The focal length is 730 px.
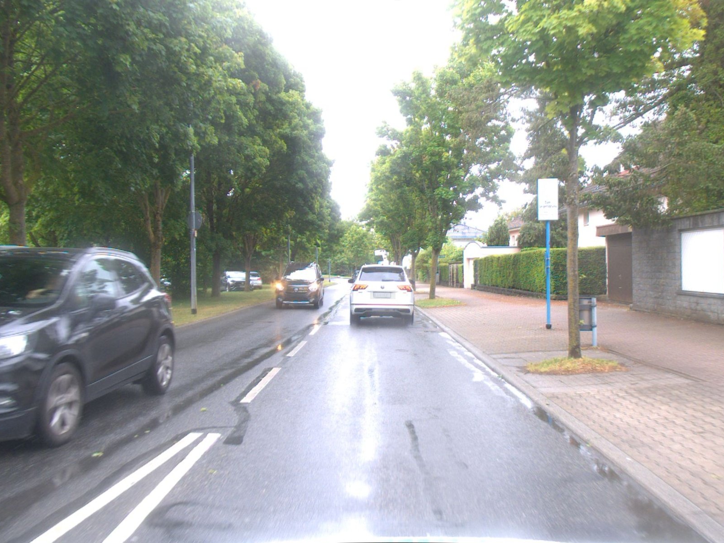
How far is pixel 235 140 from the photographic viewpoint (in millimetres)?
26939

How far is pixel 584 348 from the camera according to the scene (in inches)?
503

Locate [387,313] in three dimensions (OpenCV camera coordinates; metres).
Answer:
(0.69, 1.07, 19.57)

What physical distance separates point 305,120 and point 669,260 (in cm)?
2062

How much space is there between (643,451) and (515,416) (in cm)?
186

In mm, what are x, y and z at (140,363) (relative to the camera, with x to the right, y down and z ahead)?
(-2298, 911, 7706)

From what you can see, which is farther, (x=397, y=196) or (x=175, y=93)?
(x=397, y=196)

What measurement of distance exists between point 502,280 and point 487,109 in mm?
21988

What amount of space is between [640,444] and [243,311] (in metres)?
21.3

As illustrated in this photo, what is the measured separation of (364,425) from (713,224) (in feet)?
39.9

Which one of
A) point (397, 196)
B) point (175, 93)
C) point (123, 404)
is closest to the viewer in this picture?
point (123, 404)

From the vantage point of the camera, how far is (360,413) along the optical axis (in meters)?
7.71

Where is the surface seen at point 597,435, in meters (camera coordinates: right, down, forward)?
(2.15, 1.43, 6.58)

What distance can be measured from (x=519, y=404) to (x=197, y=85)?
33.1 feet

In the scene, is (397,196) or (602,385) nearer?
(602,385)

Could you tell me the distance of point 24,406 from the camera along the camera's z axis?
20.3 ft

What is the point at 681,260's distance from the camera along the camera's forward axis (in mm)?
17613

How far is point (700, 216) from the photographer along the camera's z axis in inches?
649

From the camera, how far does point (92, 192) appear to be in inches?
896

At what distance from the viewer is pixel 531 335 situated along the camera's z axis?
50.5 feet

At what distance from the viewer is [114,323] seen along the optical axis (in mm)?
7192

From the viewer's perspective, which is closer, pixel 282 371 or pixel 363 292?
pixel 282 371

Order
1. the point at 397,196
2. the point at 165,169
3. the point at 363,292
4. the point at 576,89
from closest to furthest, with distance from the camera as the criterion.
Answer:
the point at 576,89, the point at 363,292, the point at 165,169, the point at 397,196
